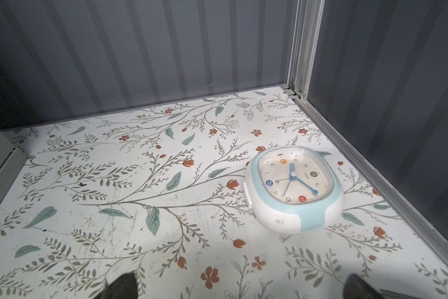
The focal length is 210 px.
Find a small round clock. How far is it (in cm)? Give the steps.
Location: (293, 190)
Endpoints: (248, 202), (336, 176)
Size in the image = √((336 - 248)² + (202 - 176)²) = 92 px
True size ≈ 9.5 cm
Depth = focal length × true size / size in the image = 210 × 9.5 / 92 = 21.7 cm
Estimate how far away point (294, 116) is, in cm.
37.0
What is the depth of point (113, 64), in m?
0.386
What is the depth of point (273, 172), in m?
0.240
